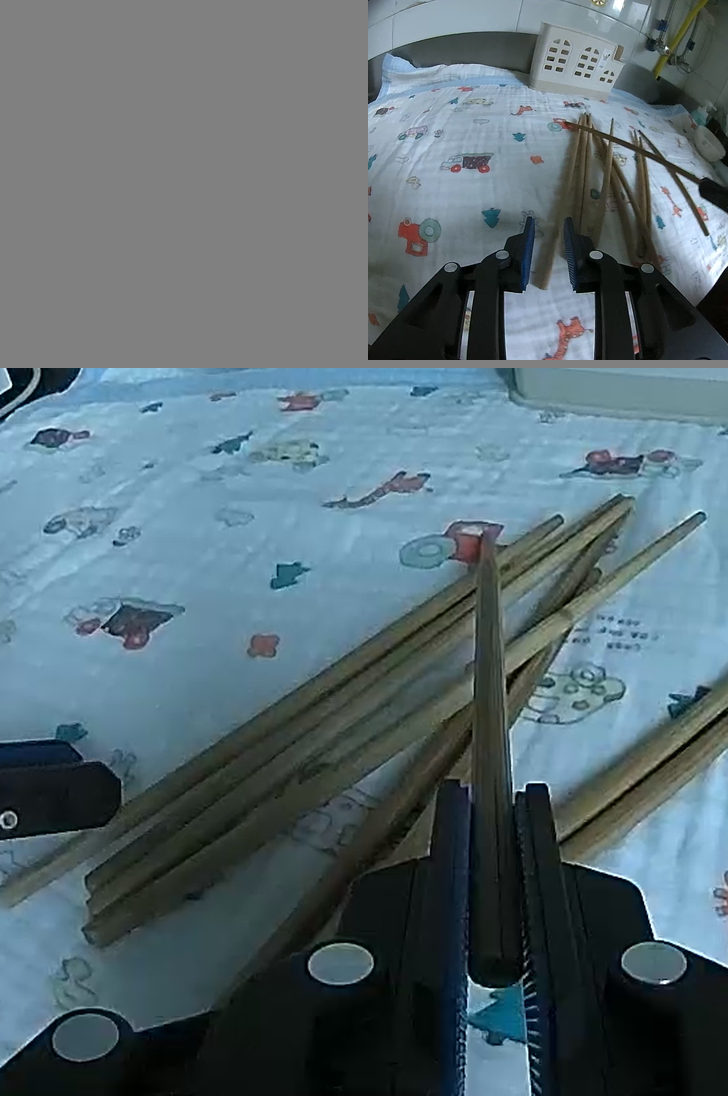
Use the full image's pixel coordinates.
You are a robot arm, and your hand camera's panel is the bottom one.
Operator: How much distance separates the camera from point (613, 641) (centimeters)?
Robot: 25.1 centimeters
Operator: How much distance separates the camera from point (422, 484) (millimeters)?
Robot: 352 millimeters
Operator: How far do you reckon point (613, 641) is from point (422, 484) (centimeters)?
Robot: 14.0 centimeters
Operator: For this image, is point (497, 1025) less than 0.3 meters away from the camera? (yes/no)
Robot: yes
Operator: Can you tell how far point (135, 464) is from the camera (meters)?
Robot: 0.447 meters
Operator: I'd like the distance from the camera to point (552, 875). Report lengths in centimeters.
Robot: 10.0 centimeters
